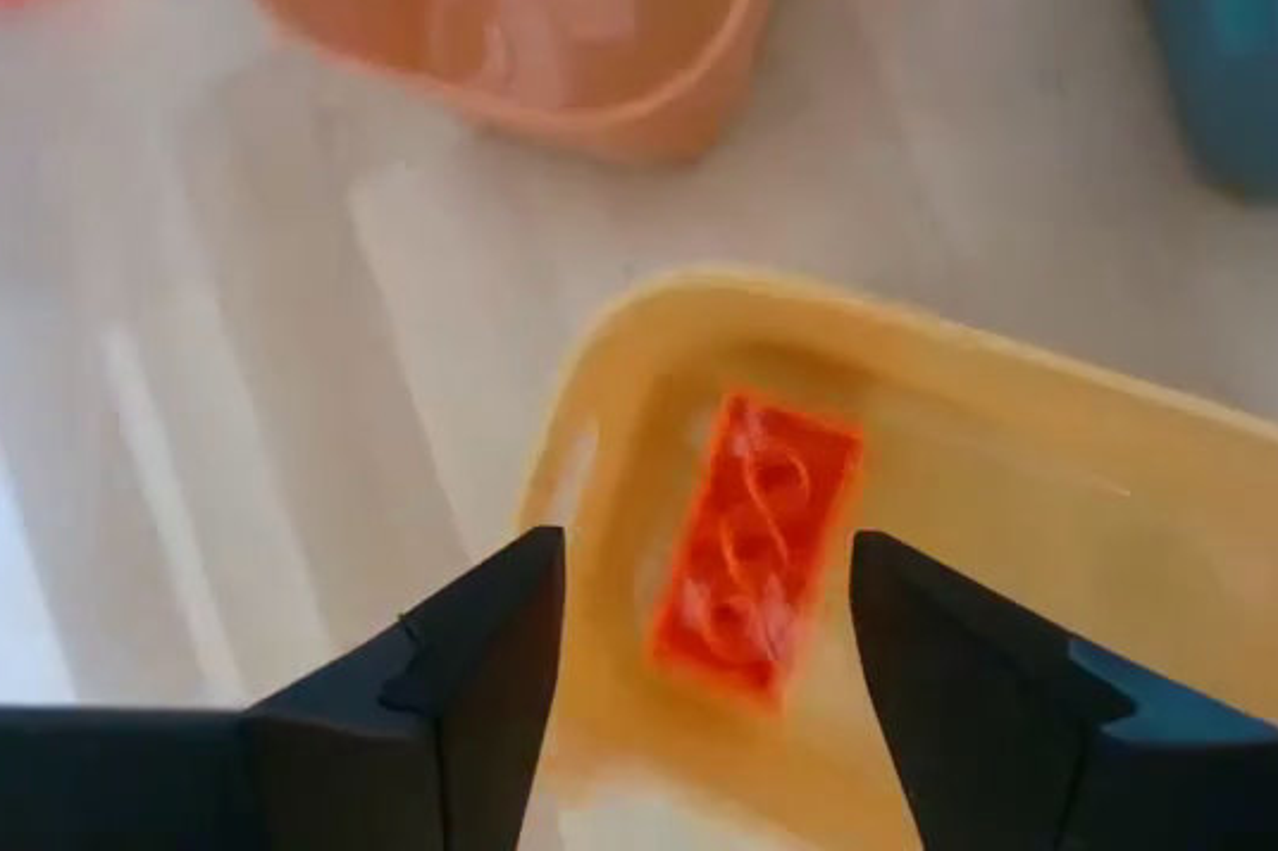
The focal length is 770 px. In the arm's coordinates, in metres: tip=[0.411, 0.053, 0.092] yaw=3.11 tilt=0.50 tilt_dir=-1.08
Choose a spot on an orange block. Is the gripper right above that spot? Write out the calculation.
Orange block: pixel (733, 613)
Going straight down, the gripper lands at: (775, 532)
Gap right in the image ~ -0.011 m
Gap up in the image ~ -0.021 m
Image right, in the arm's axes = (cos(yaw), sin(yaw)) = (cos(3.11), sin(3.11)) = (-1.000, 0.032)
Image up, in the arm's axes = (-sin(yaw), cos(yaw)) = (-0.032, -1.000)
Move = gap right * image right + gap up * image up = -0.011 * (-1.000, 0.032) + (-0.021) * (-0.032, -1.000) = (0.012, 0.021) m
Goal = tip + move = (0.411, 0.053) + (0.012, 0.021) = (0.423, 0.074) m
Distance to move = sqrt(0.012**2 + 0.021**2) = 0.024 m
Lined up (within 0.02 m)? 0.024 >= 0.02, so no
